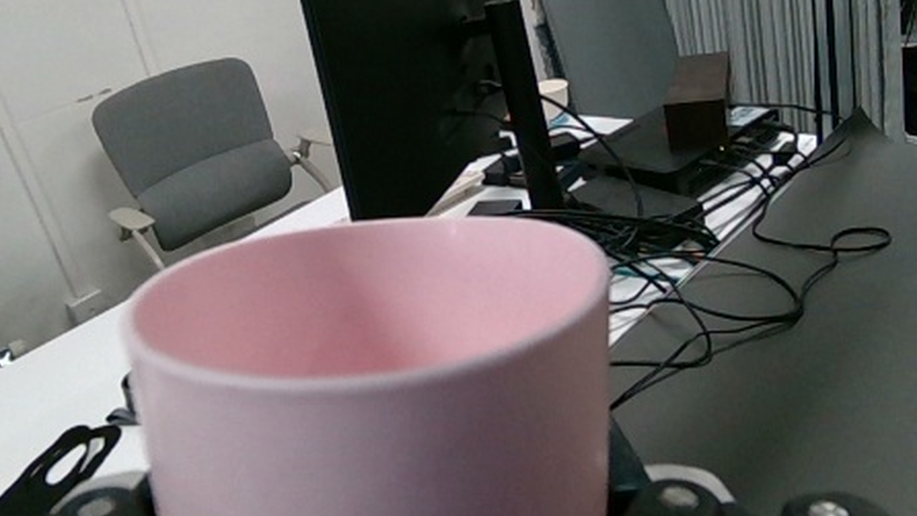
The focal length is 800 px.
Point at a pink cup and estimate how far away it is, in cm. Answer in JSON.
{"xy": [371, 399], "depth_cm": 8.7}
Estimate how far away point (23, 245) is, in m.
2.083
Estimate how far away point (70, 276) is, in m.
2.173
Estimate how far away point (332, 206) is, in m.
1.352
